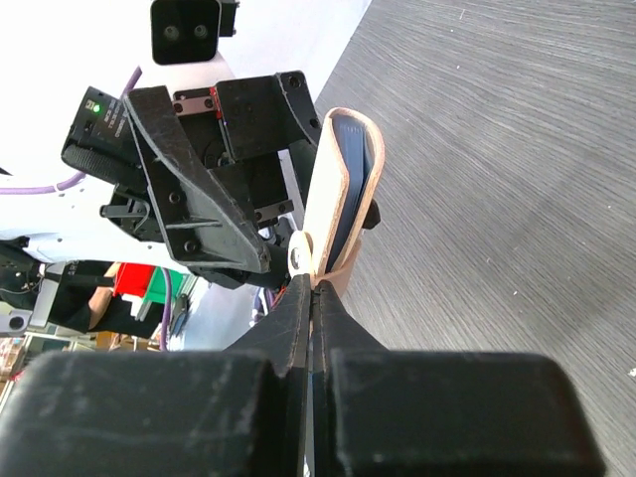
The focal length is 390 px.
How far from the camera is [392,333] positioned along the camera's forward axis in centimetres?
35.8

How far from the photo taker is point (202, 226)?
0.208 meters

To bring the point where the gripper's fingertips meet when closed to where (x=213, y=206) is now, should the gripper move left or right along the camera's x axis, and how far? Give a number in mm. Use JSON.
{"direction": "left", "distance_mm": 50}

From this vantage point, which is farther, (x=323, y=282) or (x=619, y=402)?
(x=619, y=402)

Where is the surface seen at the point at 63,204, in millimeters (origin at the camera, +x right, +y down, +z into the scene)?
(-254, -34, 381)

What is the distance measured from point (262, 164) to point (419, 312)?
0.184m

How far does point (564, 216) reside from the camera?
0.839 feet

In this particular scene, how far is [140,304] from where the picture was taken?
139.0 cm

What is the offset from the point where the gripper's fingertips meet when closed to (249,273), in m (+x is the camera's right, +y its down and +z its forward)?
(-0.086, 0.028, 0.349)

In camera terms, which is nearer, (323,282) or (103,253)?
(323,282)

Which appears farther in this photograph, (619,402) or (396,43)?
(396,43)

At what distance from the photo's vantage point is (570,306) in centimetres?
23.6

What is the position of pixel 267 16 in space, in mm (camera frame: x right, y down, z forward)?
(-85, -362, 631)

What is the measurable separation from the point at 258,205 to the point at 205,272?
0.737ft

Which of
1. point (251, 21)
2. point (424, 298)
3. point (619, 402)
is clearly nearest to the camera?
point (619, 402)

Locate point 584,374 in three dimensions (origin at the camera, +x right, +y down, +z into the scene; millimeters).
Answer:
(152, 78, 220)

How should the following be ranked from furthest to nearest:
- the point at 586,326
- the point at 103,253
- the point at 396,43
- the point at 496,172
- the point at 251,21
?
the point at 251,21 → the point at 396,43 → the point at 103,253 → the point at 496,172 → the point at 586,326

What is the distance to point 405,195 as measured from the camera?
397mm

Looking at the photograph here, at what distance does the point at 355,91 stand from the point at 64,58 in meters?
0.443

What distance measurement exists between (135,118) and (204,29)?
0.075 metres

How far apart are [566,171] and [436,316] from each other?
0.144m

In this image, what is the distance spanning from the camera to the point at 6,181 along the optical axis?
0.394m

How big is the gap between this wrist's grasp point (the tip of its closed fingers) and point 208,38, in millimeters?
176

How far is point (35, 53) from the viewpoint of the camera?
0.568m

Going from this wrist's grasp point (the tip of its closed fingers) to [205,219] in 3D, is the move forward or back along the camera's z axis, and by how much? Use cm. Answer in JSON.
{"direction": "forward", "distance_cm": 5.7}

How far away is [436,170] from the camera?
14.55 inches

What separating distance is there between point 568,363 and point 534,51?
9.59 inches
